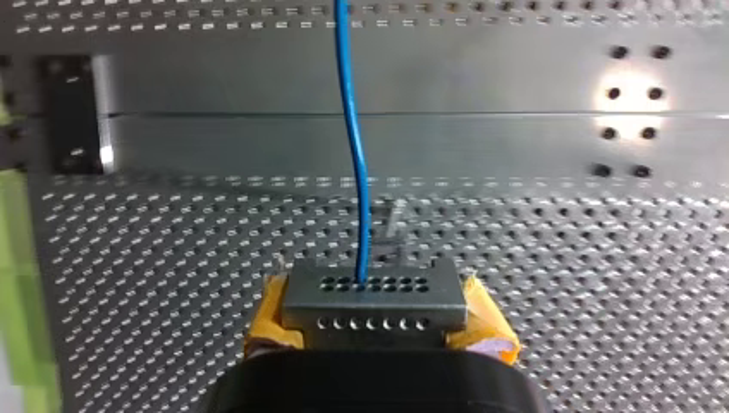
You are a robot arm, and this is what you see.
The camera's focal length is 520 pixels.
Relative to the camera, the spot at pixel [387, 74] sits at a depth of 41 centimeters.
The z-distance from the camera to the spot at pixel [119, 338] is 50 centimeters.
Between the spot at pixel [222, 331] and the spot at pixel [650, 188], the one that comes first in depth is the spot at pixel [650, 188].
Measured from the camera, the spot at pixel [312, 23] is 41 centimeters away.
